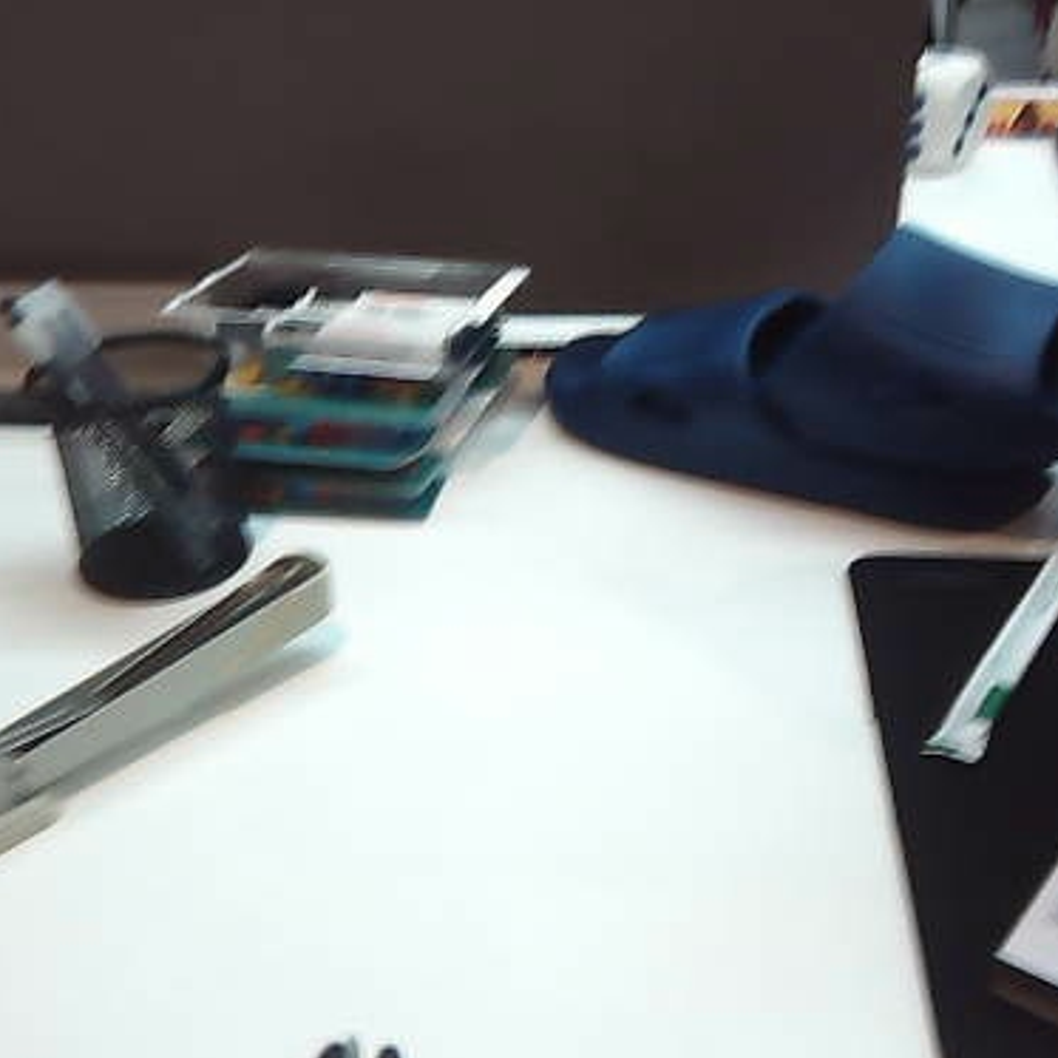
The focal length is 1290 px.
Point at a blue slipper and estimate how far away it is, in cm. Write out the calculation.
Location: (875, 384)
Edge pixels: (945, 467), (1015, 275)
Size in the image = √((1015 - 945)² + (467 - 275)²) = 204 px
True size ≈ 9.4 cm
Depth = focal length × true size / size in the image = 1290 × 9.4 / 204 = 59.4 cm
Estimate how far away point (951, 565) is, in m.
0.574
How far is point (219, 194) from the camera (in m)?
0.806
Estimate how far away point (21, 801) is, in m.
0.464
